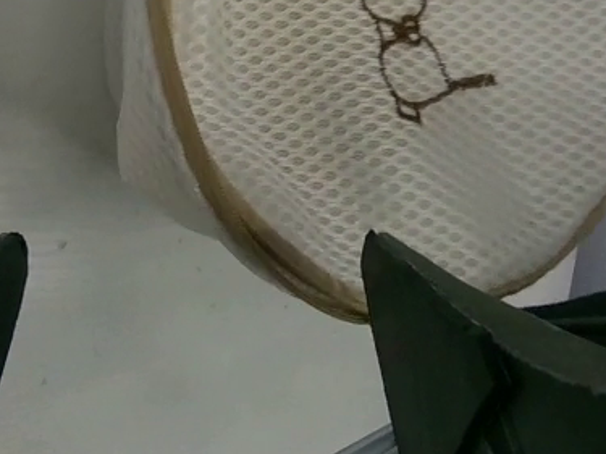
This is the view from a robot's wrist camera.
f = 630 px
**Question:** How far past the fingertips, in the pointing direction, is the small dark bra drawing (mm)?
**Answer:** 62

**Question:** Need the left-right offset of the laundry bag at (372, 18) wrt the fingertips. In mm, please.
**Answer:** right by 49

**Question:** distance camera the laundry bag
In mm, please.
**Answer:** 188

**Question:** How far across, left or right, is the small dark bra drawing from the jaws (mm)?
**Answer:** right by 60

